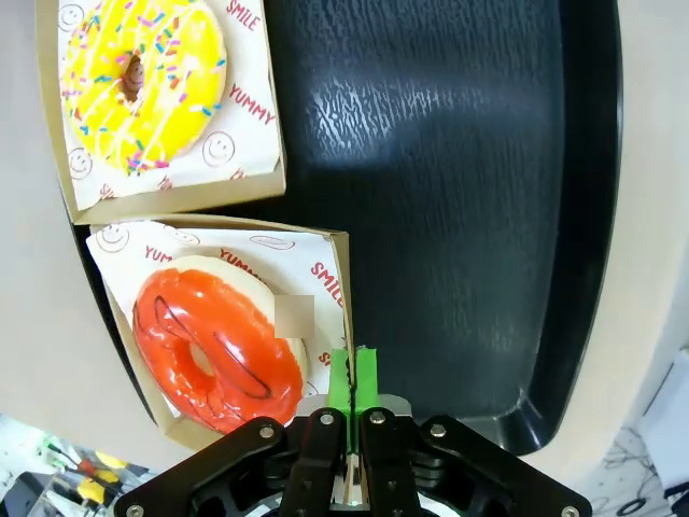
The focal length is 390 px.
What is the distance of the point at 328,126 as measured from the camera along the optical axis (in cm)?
17.3

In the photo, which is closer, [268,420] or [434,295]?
[268,420]

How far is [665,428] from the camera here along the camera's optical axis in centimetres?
116.2

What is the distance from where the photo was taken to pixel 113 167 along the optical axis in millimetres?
161

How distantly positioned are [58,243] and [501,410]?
336mm

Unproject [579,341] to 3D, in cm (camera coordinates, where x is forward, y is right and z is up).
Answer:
(18.1, 12.6, -4.0)

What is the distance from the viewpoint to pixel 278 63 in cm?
16.2

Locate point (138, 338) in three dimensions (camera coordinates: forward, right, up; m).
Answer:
(0.174, -0.103, -0.035)

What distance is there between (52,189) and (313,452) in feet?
0.827

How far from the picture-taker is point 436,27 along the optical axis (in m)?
0.147

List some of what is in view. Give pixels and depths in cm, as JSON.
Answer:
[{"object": "yellow donut", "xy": [145, 84], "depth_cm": 13.8}]

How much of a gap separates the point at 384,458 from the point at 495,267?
0.451 ft

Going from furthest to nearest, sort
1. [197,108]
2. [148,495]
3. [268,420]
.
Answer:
[197,108], [268,420], [148,495]

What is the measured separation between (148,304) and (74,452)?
78.9 centimetres

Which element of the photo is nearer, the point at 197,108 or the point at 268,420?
the point at 268,420

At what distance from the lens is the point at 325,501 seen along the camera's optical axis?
0.226 ft

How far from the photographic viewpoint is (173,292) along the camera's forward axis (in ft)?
0.488

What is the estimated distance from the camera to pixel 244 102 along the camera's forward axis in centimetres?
15.9
